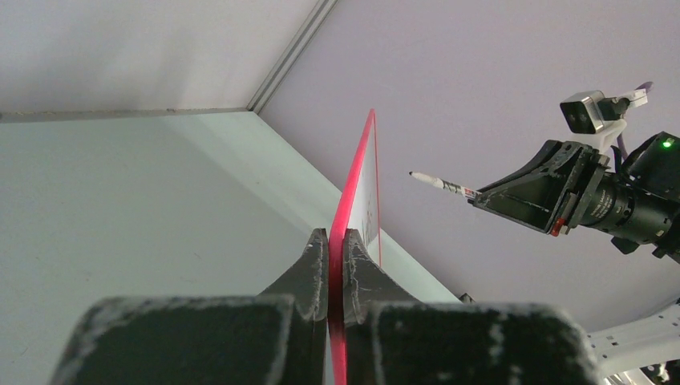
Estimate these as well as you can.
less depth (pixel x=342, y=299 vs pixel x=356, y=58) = Pixel x=342, y=299.
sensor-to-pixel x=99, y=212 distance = 14 inches.
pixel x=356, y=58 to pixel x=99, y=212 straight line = 25 inches.
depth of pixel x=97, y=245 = 13 inches.
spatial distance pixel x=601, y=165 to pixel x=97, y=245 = 20 inches.
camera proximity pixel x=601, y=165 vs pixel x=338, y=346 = Pixel x=338, y=346.
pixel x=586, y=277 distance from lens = 31 inches.
